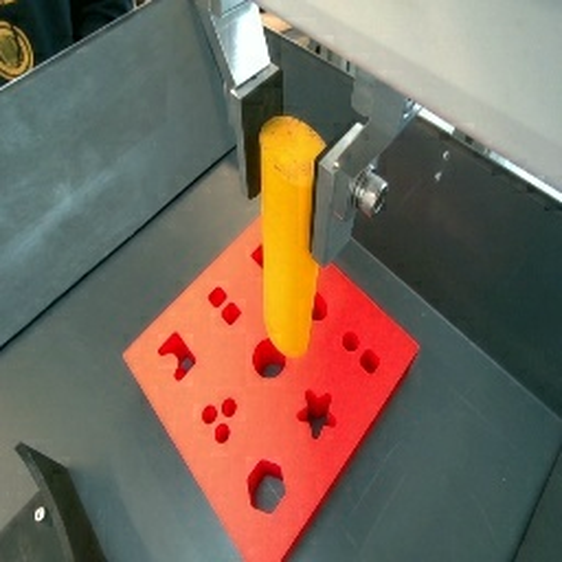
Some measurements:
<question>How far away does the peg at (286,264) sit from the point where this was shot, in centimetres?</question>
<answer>15.5 centimetres, roughly.</answer>
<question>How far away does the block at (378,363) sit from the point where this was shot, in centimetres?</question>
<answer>35.9 centimetres, roughly.</answer>
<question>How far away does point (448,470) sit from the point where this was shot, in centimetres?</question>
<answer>35.0 centimetres, roughly.</answer>
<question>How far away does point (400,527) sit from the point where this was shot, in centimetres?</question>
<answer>33.1 centimetres, roughly.</answer>
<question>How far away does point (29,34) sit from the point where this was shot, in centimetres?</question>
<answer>73.5 centimetres, roughly.</answer>
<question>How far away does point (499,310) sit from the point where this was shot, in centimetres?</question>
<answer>37.5 centimetres, roughly.</answer>
